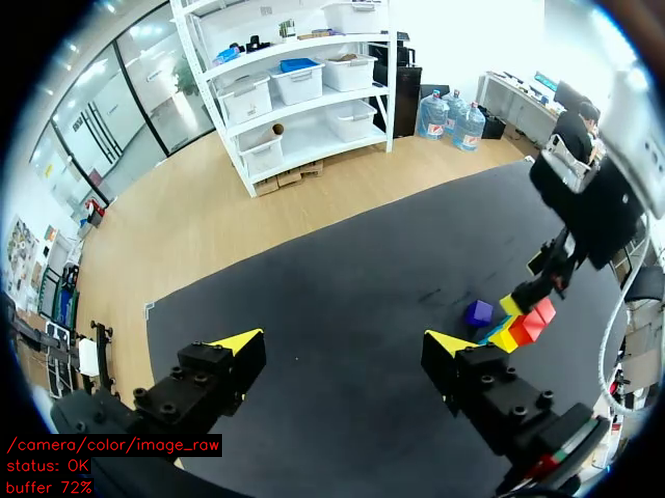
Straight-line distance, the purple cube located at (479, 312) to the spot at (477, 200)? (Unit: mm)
259

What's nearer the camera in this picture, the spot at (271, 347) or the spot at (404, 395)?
spot at (404, 395)

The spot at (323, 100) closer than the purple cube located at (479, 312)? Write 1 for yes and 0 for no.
0

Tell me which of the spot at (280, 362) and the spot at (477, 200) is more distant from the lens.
spot at (477, 200)

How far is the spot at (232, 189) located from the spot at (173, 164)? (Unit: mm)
1333

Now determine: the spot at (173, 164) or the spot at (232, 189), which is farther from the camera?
spot at (173, 164)

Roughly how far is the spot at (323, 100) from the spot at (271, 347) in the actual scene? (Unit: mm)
1279

